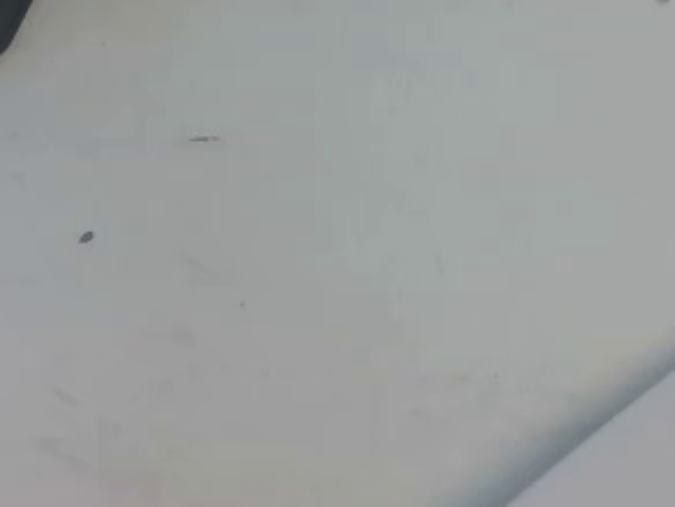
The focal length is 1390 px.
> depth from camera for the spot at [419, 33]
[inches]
roughly 16.2 in
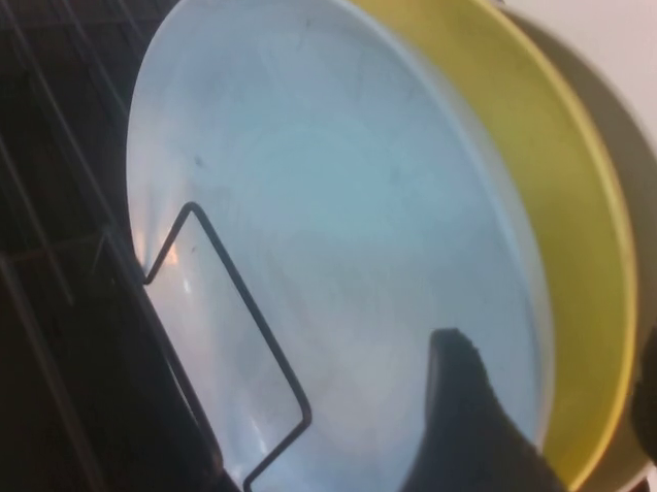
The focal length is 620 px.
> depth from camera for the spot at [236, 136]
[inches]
roughly 8.2 in
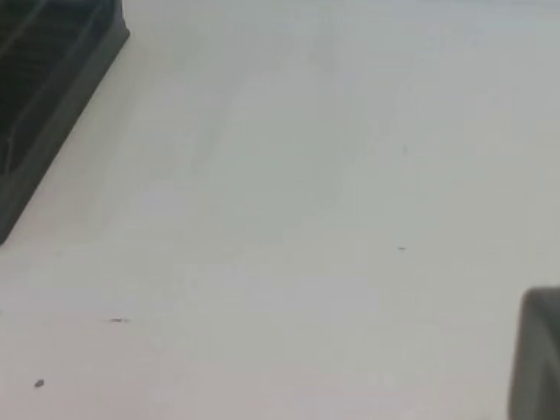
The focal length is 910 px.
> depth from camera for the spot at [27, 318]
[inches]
roughly 15.4 in
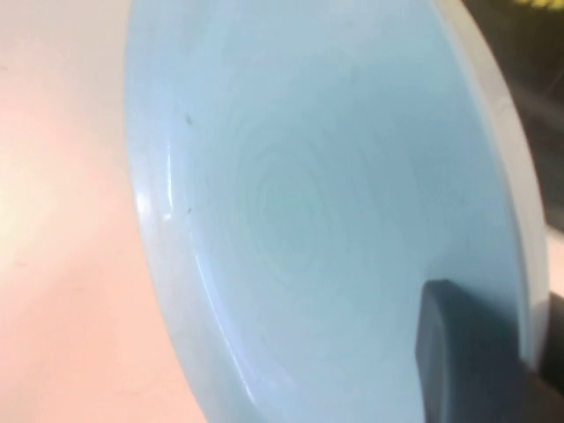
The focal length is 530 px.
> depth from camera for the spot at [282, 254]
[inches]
roughly 6.7 in
